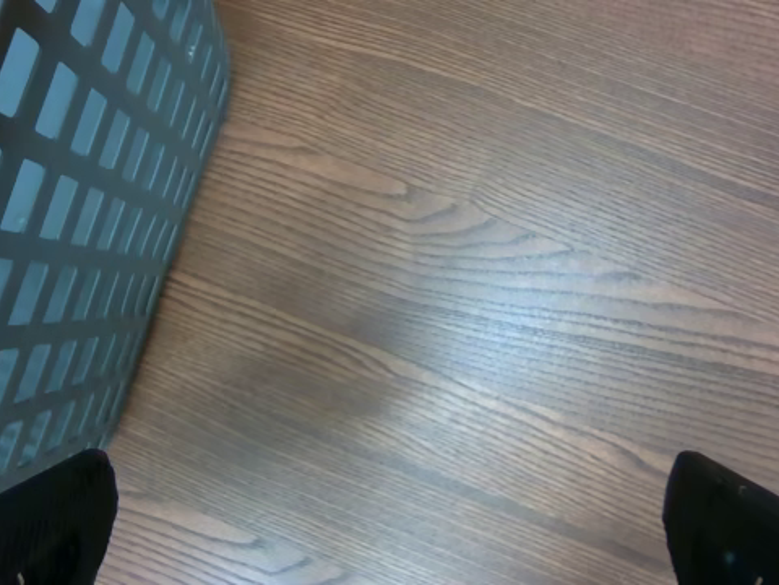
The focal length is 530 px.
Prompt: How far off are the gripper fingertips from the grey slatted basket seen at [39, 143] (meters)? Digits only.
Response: 0.174

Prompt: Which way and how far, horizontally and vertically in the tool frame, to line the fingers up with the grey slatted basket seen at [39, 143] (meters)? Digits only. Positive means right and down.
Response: -0.121, -0.038

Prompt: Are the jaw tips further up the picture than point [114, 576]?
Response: yes

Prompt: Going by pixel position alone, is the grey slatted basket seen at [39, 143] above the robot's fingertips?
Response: yes

